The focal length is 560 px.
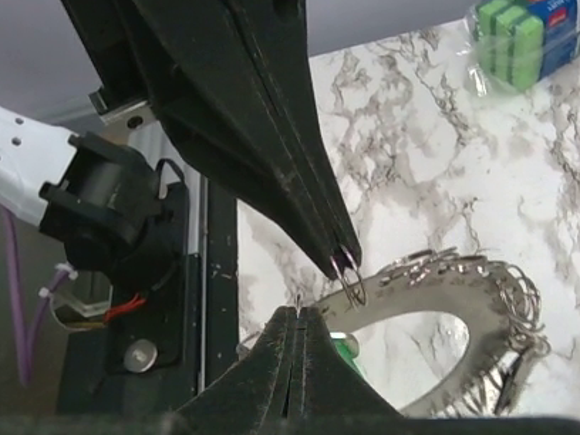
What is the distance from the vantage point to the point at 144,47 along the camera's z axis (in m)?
0.166

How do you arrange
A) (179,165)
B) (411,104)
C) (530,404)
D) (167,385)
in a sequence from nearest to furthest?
(530,404) → (167,385) → (411,104) → (179,165)

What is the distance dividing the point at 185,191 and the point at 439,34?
1.073 ft

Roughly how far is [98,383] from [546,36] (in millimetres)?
501

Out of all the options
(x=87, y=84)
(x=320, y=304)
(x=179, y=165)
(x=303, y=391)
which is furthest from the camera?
(x=87, y=84)

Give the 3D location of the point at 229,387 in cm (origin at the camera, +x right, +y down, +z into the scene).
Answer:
(-1.0, 2.8, 9.0)

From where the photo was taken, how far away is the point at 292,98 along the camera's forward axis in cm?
16.0

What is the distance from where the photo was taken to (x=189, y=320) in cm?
49.4

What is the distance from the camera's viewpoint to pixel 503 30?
0.503 m

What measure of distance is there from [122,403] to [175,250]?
0.142m

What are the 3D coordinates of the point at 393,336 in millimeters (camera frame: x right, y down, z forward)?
(81, 94, 433)

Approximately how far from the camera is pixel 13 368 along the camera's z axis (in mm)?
514

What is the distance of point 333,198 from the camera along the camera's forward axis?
169 mm

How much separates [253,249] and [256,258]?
0.010 m

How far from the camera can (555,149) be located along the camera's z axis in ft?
1.613

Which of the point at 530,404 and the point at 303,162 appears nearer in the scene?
the point at 303,162

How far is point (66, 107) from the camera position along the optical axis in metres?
0.734

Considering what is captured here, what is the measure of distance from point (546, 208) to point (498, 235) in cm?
4.8

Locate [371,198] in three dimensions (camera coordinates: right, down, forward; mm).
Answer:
(76, -17, 516)

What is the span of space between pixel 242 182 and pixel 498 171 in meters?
0.366

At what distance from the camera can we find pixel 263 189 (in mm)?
185

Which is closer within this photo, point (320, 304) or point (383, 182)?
point (320, 304)
